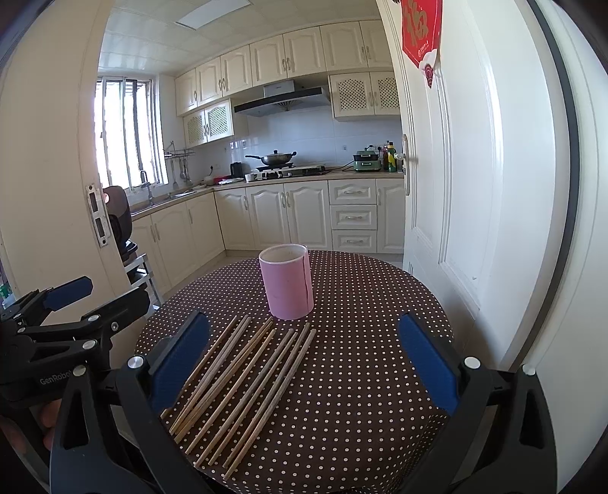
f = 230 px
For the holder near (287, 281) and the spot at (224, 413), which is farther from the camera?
Probably the holder near (287, 281).
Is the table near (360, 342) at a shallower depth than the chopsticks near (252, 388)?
no
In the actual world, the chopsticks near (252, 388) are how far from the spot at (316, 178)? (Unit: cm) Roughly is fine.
They're about 179 cm apart.
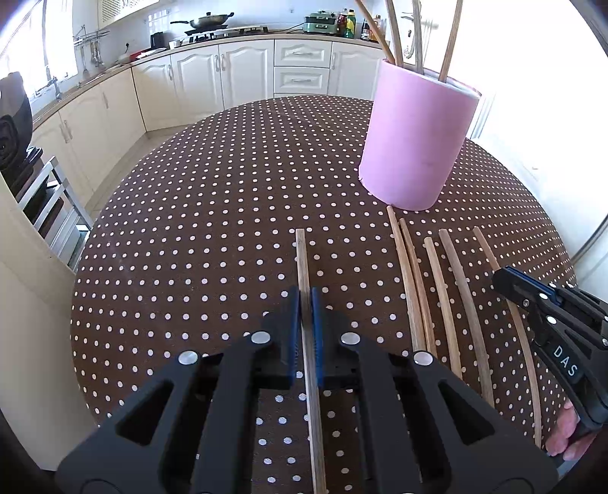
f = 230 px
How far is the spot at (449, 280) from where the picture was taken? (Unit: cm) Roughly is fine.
It's 13 cm away.
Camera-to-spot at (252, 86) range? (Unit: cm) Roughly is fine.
Around 142 cm.
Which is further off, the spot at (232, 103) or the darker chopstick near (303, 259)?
The spot at (232, 103) is farther.
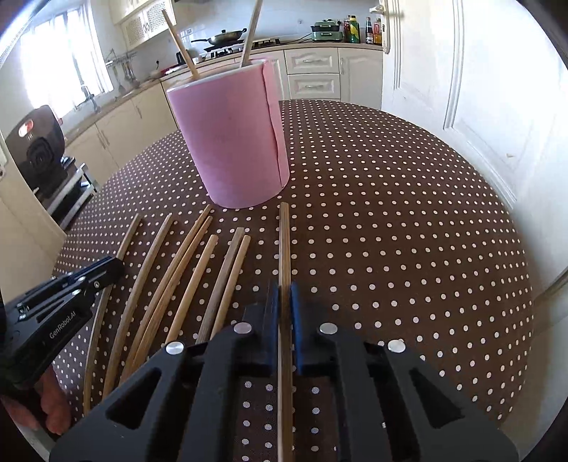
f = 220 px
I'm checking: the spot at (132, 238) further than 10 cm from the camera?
yes
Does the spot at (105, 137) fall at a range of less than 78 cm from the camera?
no
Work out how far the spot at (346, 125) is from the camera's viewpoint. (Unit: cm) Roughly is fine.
Looks like 26 cm.
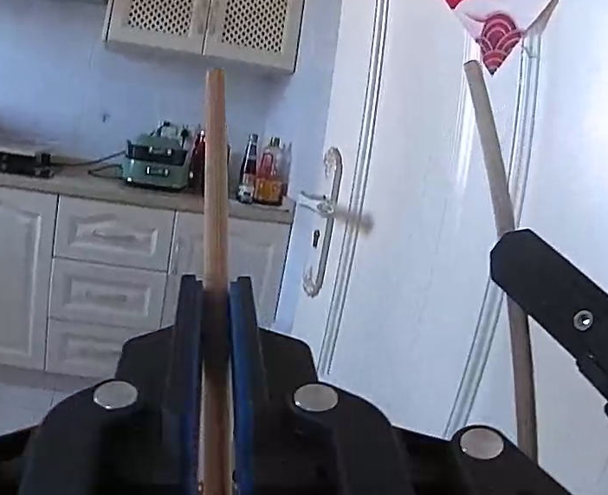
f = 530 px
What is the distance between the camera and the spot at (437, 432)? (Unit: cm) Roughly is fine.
Approximately 60 cm.
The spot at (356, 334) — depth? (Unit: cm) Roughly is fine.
About 79 cm.
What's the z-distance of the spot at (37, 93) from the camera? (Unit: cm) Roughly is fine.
Depth: 191 cm.
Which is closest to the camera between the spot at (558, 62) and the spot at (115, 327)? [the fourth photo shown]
The spot at (558, 62) is in front.
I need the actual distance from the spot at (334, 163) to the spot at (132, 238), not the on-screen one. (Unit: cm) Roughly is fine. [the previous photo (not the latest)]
I get 21 cm.
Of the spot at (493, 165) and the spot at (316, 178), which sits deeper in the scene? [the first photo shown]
Looks like the spot at (316, 178).
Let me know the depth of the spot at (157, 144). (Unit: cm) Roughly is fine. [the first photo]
Estimated at 202 cm.
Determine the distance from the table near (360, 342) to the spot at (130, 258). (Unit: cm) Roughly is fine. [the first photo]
That's roughly 101 cm.
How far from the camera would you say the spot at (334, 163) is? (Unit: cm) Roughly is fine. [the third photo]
I'd estimate 20 cm.
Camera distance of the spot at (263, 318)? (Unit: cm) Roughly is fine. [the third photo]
About 8 cm from the camera.
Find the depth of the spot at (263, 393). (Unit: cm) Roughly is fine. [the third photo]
Maybe 9 cm.
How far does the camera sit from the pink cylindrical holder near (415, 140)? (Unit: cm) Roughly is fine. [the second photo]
It's 13 cm away.
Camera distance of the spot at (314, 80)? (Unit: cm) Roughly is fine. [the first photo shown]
Around 178 cm.
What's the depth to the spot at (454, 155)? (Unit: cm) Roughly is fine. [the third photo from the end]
Roughly 14 cm.
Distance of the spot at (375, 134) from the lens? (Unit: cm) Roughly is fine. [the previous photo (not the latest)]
The depth is 23 cm.
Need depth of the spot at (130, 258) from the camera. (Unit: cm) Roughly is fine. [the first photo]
Maybe 84 cm.
